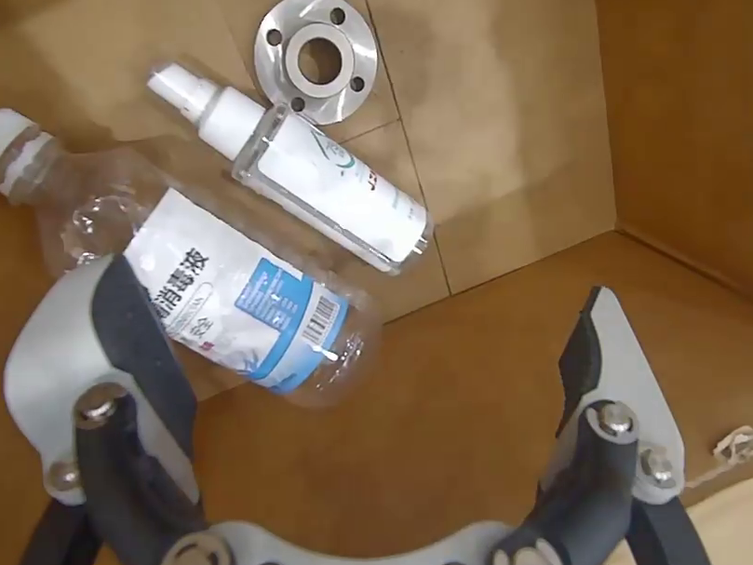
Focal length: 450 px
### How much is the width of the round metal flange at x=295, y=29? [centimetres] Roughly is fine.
6

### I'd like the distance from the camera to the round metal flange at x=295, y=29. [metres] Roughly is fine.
0.19

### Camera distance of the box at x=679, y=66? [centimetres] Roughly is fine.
18

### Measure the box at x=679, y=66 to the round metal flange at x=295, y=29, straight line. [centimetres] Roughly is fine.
17

